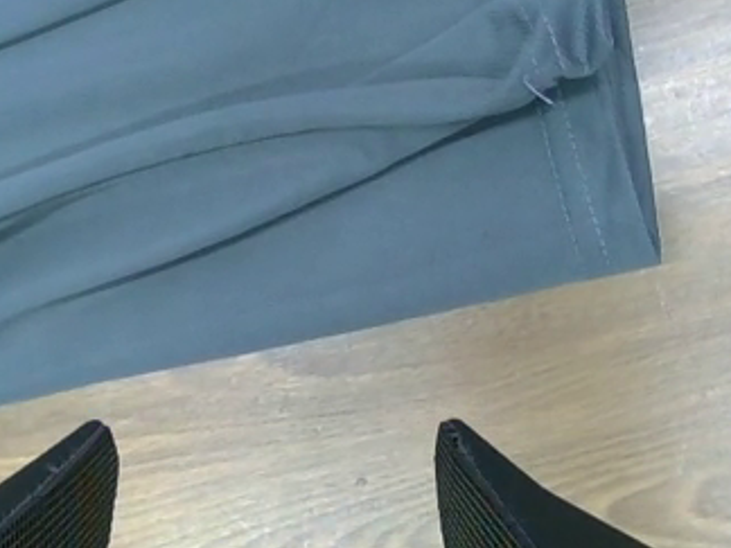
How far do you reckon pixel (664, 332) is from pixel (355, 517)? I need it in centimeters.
11.0

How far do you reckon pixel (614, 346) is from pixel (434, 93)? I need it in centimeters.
8.9

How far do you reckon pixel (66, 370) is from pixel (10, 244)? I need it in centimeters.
4.9

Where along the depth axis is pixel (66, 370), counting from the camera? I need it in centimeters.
30.4

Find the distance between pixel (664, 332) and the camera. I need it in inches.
9.9

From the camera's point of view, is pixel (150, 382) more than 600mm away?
no

